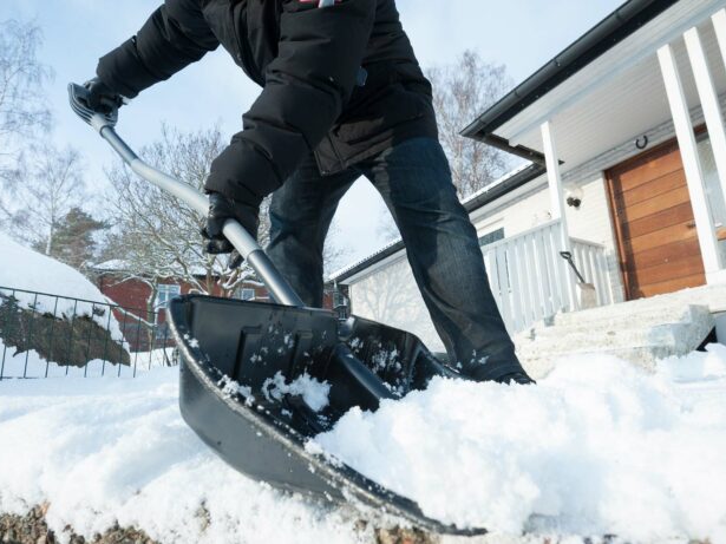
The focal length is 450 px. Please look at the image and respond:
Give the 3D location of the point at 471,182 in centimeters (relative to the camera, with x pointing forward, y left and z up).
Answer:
(1320, -320, 264)

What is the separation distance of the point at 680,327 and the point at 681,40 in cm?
278

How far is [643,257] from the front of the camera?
17.5 ft

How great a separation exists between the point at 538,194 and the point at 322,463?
23.1ft

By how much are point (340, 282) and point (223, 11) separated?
1059cm

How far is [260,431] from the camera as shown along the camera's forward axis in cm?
55

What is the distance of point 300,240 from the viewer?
1.64 meters

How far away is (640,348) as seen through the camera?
231 cm

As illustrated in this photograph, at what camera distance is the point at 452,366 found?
137cm

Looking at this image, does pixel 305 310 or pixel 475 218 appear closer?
pixel 305 310

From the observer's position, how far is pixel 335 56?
1.10m

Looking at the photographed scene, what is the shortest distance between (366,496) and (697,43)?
4.48 metres

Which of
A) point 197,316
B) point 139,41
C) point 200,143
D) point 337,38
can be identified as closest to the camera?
point 197,316

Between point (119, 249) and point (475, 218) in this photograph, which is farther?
point (119, 249)

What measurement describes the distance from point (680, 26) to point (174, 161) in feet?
42.4

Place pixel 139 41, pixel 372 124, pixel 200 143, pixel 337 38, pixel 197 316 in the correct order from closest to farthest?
pixel 197 316 → pixel 337 38 → pixel 372 124 → pixel 139 41 → pixel 200 143

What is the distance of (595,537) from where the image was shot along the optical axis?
418 mm

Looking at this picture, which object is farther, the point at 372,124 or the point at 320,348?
the point at 372,124

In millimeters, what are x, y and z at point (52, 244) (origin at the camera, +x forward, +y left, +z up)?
(17201, 11797, 1028)

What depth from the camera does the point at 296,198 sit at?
1656 mm

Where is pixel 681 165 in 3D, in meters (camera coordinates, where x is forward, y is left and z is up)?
(5.05, -3.61, 1.20)

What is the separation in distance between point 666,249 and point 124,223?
13814 mm

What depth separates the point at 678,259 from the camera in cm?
501
